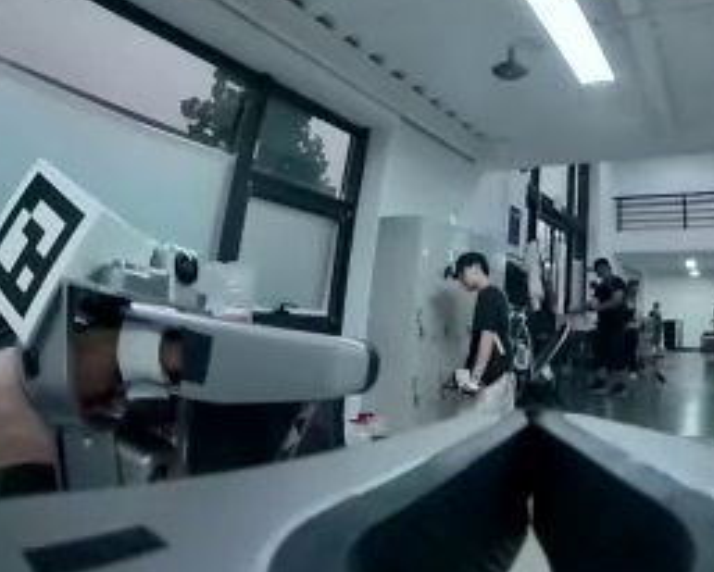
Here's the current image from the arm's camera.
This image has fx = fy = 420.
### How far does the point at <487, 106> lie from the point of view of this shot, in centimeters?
304.4

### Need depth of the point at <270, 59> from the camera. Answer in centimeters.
251.1

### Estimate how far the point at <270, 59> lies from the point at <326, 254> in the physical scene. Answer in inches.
53.8

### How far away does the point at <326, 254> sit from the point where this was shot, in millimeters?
3188

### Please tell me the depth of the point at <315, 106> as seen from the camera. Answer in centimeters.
296.9

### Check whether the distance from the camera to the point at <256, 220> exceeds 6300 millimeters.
no

